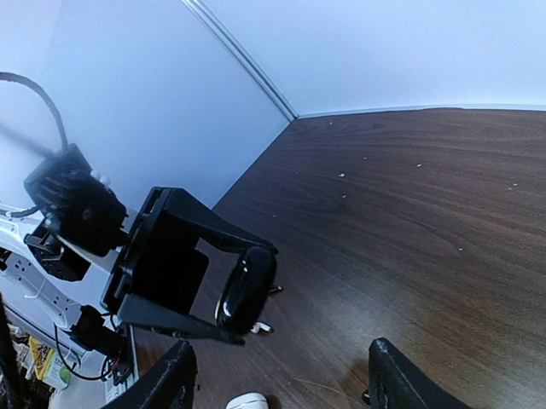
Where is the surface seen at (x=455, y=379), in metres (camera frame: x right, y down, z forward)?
(0.143, 0.143, 0.172)

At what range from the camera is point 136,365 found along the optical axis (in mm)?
470

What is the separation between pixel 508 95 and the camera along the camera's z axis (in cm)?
31.8

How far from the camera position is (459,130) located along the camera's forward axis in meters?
0.35

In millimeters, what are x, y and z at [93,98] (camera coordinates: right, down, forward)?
(-468, -266, 602)

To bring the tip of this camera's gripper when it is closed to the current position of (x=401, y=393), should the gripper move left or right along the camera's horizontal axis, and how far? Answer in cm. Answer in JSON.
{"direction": "right", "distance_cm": 3.2}

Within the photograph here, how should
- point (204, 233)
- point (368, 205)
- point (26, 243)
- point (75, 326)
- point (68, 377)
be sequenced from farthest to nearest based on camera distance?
point (68, 377) > point (75, 326) > point (368, 205) > point (26, 243) > point (204, 233)

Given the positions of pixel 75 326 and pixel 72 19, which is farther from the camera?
pixel 72 19

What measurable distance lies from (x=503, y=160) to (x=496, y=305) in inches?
7.12

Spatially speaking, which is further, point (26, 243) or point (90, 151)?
point (90, 151)

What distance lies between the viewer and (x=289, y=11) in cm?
51.2

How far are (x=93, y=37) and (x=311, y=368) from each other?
0.85m

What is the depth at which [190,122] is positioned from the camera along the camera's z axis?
0.74 metres

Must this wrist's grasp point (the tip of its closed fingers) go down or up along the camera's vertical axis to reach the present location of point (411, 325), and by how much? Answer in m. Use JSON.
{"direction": "down", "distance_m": 0.060}

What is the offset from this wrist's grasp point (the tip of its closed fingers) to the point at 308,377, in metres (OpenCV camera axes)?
(0.031, 0.127, 0.171)

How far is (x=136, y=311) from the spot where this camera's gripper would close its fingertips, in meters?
0.11

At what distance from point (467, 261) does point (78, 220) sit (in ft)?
1.04

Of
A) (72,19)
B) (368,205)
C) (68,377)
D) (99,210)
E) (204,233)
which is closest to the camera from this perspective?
(99,210)

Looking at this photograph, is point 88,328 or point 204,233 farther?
point 88,328

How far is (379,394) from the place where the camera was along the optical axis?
0.08 meters

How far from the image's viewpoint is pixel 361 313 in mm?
280

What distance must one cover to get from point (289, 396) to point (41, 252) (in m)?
0.31

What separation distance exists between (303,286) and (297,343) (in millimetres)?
79

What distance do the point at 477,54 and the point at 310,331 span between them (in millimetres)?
442

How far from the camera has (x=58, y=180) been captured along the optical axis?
12.0 centimetres

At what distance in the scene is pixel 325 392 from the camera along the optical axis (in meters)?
0.24

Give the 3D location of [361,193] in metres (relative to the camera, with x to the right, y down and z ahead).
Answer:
(0.122, -0.013, 0.411)
